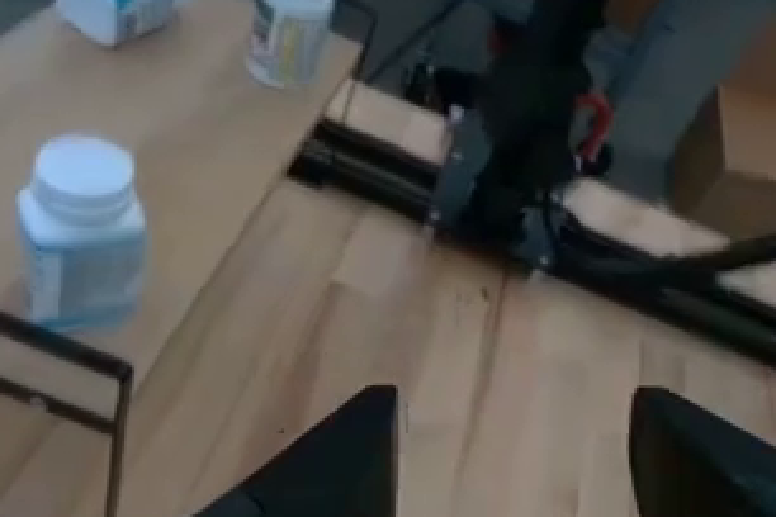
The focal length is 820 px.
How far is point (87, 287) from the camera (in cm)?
36.7
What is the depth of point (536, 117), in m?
0.671
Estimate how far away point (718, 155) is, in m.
2.361
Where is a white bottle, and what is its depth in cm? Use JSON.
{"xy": [82, 221], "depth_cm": 34.1}
